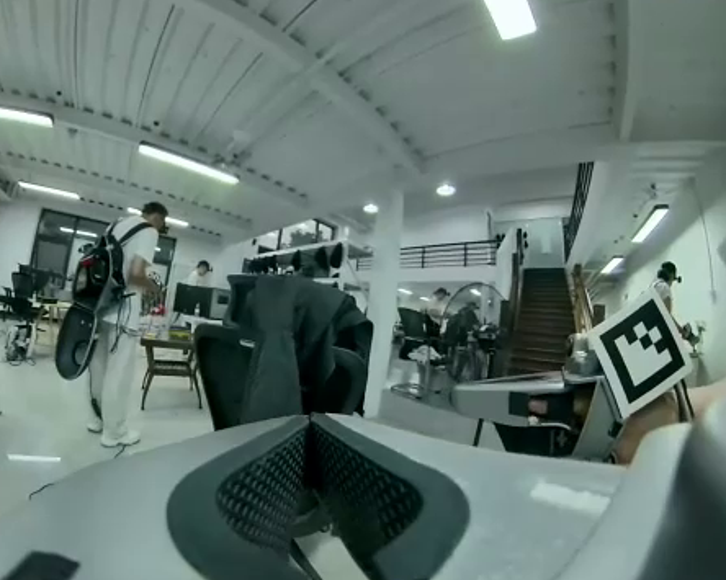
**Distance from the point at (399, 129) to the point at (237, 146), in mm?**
1884 millimeters

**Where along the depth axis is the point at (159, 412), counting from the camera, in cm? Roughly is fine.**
158 centimeters

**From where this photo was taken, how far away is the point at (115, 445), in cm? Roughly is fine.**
95 centimeters

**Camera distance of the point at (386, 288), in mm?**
2890 millimeters

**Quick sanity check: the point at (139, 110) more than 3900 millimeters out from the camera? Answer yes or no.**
no

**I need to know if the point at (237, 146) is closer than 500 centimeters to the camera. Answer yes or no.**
yes

